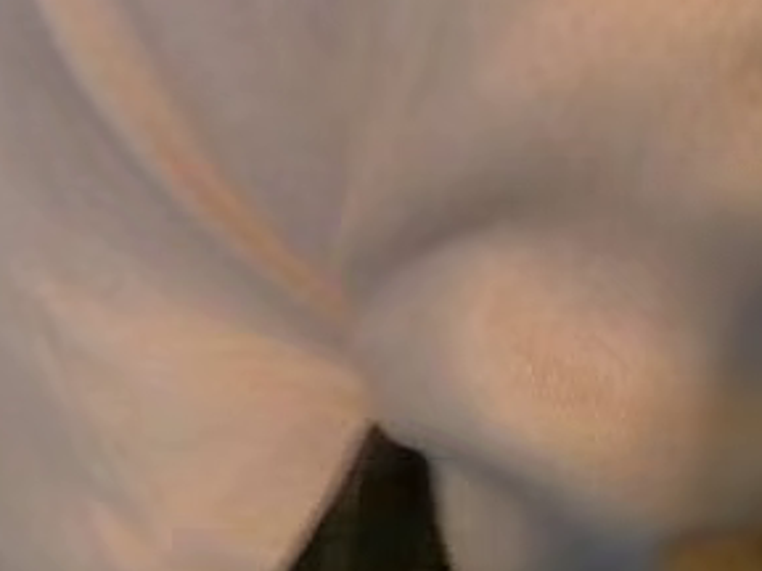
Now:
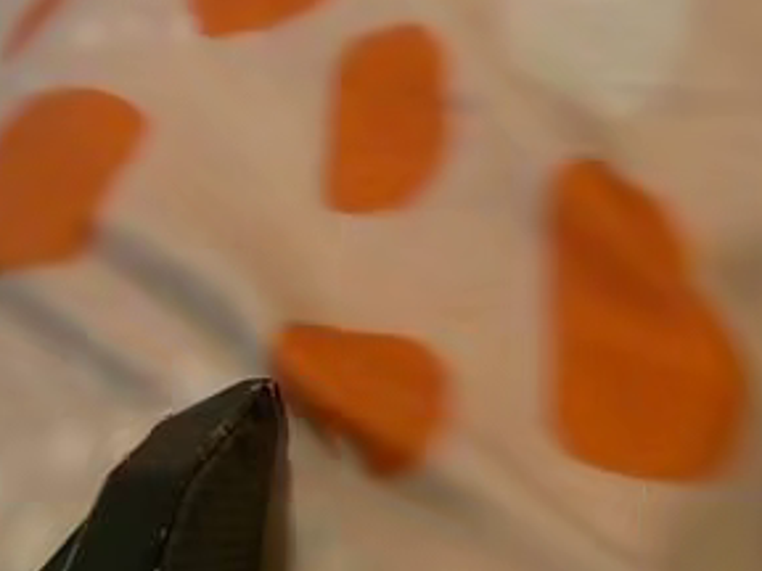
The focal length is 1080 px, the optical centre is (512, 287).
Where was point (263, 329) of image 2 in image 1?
moved
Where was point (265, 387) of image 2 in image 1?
on the gripper
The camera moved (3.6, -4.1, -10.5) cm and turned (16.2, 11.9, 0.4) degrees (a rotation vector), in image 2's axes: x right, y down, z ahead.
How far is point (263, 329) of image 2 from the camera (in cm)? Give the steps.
Match in image 1: it moved, so can't triangulate
Depth ≈ 11.9 cm
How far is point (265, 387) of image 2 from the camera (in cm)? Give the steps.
Match in image 1: it moves with the camera, so can't triangulate
Depth ≈ 10.6 cm
